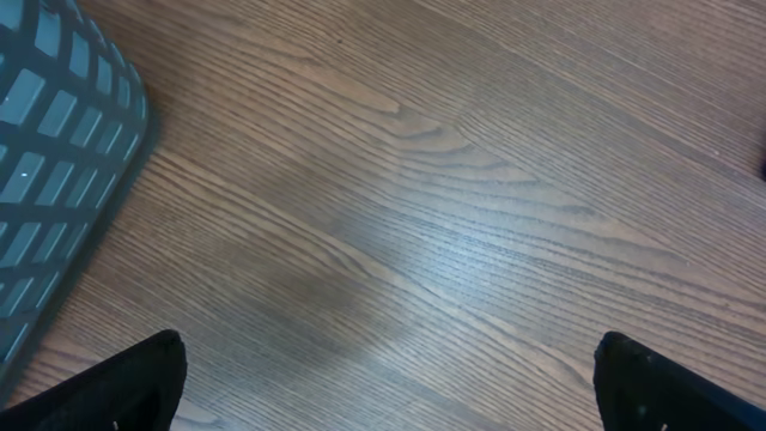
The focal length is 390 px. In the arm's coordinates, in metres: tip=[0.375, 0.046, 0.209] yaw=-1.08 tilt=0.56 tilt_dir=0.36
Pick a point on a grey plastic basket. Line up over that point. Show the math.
Grey plastic basket: at (78, 127)
Going straight down, the gripper lands at: (360, 287)
Error right in the picture ≈ -0.154 m
Error up in the picture ≈ 0.089 m
Picture right, in the arm's axes = (cos(yaw), sin(yaw)) = (cos(-1.08), sin(-1.08)) = (0.471, -0.882)
Picture up, in the arm's axes = (-sin(yaw), cos(yaw)) = (0.882, 0.471)
Move = error right * picture right + error up * picture up = -0.154 * (0.471, -0.882) + 0.089 * (0.882, 0.471) = (0.006, 0.178) m
Target = tip + move = (0.375, 0.046) + (0.006, 0.178) = (0.381, 0.224) m
Distance to move = sqrt(0.006^2 + 0.178^2) = 0.178 m
Lined up before moving (within 0.02 m)? 0.178 >= 0.02, so no
